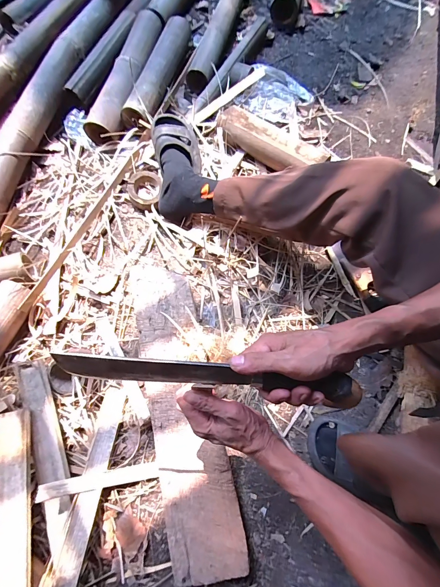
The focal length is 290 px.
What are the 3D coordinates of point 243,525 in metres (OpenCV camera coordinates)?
(0.040, 0.396, 0.486)

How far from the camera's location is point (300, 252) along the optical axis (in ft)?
2.278

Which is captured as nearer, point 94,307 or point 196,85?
point 94,307

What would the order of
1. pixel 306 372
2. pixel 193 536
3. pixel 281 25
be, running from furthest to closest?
pixel 281 25 → pixel 193 536 → pixel 306 372

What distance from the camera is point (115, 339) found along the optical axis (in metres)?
0.614

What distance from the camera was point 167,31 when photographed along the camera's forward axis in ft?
2.819

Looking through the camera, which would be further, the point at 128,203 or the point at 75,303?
the point at 128,203

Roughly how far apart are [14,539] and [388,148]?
114.6 centimetres

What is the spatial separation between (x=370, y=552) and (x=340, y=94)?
3.394ft

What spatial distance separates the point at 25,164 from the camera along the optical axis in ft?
2.448

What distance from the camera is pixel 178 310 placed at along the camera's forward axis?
580 millimetres

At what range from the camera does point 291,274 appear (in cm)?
65.0

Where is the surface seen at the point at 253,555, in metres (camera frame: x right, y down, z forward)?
(0.057, 0.444, 0.481)

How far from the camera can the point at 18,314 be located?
1.938ft

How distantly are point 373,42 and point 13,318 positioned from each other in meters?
1.244

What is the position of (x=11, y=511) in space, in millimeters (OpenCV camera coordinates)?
(-331, 347, 462)

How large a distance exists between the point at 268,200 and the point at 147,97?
480 millimetres

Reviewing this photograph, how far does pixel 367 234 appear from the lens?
44.4cm

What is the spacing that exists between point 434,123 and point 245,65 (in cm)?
53.9

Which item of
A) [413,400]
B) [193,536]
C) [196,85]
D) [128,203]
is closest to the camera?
[193,536]

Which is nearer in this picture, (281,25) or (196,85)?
(196,85)

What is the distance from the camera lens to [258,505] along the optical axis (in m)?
0.505

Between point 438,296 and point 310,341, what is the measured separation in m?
0.143
